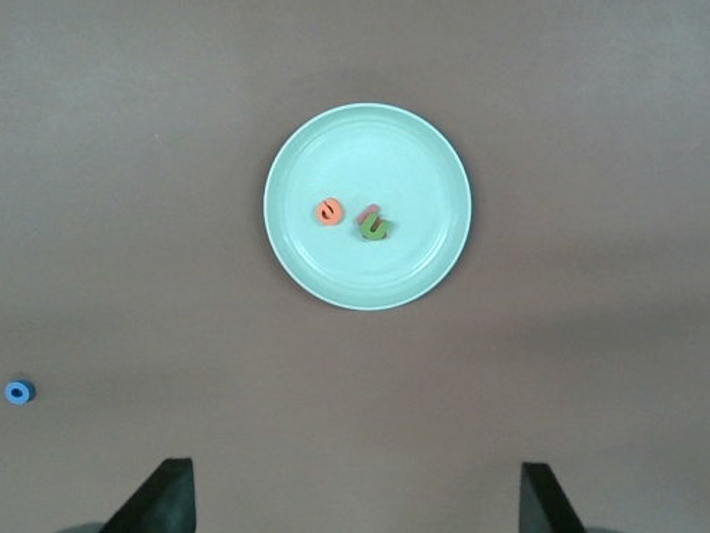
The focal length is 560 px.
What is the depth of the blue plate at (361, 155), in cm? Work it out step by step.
Physical span ≈ 19.8 cm
Edge pixels: (367, 103), (367, 310)
Span in pixels = 310 − 103 = 207 px
Depth = focal length × physical span / span in pixels = 560 × 19.8 / 207 = 53.6 cm
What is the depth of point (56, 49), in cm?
51.0
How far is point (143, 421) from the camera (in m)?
0.597
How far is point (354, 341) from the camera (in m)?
0.585
